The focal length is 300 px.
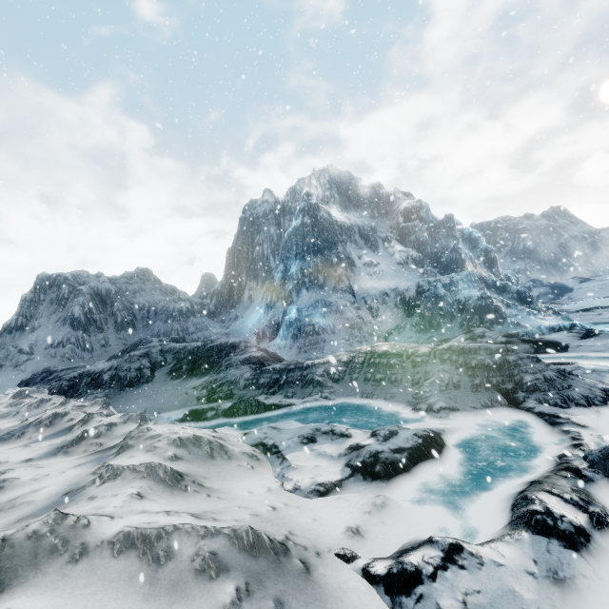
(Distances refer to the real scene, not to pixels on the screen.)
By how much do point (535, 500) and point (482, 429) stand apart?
12.0 ft

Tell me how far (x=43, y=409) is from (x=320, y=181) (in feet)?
157

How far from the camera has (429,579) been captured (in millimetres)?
3332

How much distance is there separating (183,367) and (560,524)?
1650 centimetres

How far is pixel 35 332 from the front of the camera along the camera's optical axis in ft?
91.7

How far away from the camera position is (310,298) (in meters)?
33.5

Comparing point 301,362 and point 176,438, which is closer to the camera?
point 176,438

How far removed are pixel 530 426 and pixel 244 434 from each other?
744 cm

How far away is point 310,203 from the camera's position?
1542 inches

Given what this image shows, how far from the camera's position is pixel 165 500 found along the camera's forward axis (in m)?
4.53

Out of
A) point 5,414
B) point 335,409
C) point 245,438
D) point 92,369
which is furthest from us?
point 92,369

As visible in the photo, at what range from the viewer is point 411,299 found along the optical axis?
25516mm

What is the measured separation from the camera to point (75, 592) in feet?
9.25

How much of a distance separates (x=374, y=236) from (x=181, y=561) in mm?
42779

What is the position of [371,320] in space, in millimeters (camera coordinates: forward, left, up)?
(26109, -5752, -1346)

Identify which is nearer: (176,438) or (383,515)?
(383,515)

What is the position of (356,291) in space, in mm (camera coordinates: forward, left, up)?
(30953, -5272, 1306)

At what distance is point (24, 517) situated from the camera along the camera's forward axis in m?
4.36

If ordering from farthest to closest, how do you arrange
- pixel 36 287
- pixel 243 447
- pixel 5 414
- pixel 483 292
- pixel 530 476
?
pixel 36 287, pixel 483 292, pixel 5 414, pixel 243 447, pixel 530 476

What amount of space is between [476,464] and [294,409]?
20.6 feet

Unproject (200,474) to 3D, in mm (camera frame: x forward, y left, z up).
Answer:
(5773, 1976, -3220)

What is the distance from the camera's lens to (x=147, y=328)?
3206cm

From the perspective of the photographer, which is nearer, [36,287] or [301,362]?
[301,362]
